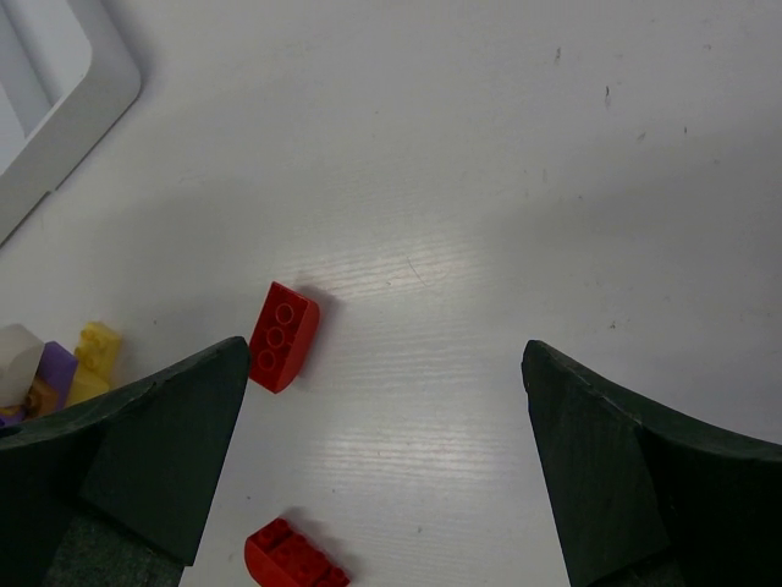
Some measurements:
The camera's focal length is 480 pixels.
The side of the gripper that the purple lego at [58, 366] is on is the left.
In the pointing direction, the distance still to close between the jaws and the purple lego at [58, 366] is 9.5 centimeters.
